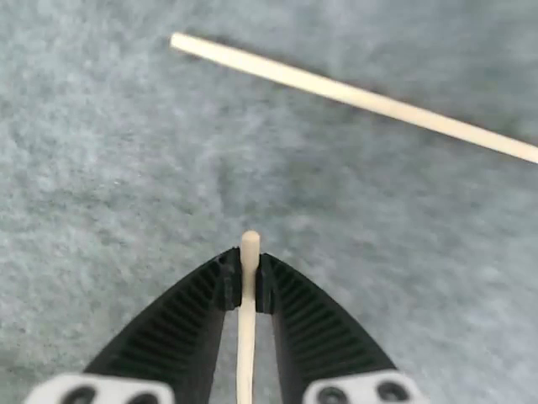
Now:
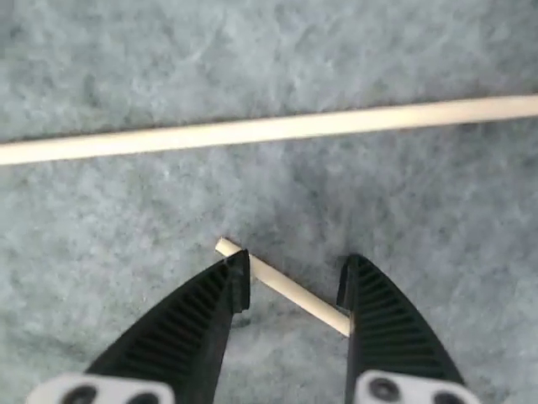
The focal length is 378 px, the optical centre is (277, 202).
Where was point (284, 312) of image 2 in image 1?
[265, 90]
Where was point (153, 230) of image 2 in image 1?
[115, 36]
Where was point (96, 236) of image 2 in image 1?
[68, 61]
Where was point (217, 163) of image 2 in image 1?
out of view
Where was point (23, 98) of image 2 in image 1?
out of view
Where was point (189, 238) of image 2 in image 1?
[150, 34]
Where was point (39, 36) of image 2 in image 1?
out of view
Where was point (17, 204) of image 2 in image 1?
out of view
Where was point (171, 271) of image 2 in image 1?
[146, 78]
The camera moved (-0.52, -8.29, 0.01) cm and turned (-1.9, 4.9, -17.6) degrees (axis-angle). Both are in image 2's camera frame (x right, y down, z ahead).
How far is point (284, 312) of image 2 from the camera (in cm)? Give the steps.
Match in image 1: (265, 90)
Lens distortion: small
With the camera's turn undone = (265, 90) rotated by (1.9, -4.9, 17.6) degrees = (270, 73)
Disparity in y = 73 - 312 = -239 px
Pixels from centre = 73 - 202 = -129 px
Depth = (focal length · move down - pixels from centre · move ahead) / disparity = (378 · (-8.29) - (-129) · 0.01) / (-239) = (-3133.62 - (-1.29)) / (-239) = -3132.33 / (-239) = 13.1 cm
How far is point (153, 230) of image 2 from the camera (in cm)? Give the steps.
Match in image 1: (115, 36)
Lens distortion: small
With the camera's turn undone = (115, 36) rotated by (1.9, -4.9, 17.6) degrees = (136, -34)
Disparity in y = -34 - 230 = -264 px
Pixels from centre = -34 - 202 = -236 px
Depth = (focal length · move down - pixels from centre · move ahead) / disparity = (378 · (-8.29) - (-236) · 0.01) / (-264) = (-3133.62 - (-2.36)) / (-264) = -3131.26 / (-264) = 11.9 cm
